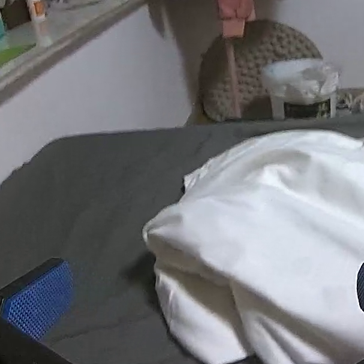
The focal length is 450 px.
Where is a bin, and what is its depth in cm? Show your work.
Pixel: (301, 87)
Edges: (265, 90), (337, 86)
Size in pixels = √((337 - 265)² + (90 - 86)²) = 72 px
Actual size ≈ 24.1 cm
Distance = focal length × actual size / size in pixels = 450 × 24.1 / 72 = 150.6 cm
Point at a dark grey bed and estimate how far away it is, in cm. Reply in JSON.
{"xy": [70, 194], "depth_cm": 58.4}
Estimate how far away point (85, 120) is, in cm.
93.5
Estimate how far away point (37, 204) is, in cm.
57.3
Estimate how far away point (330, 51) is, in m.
1.712
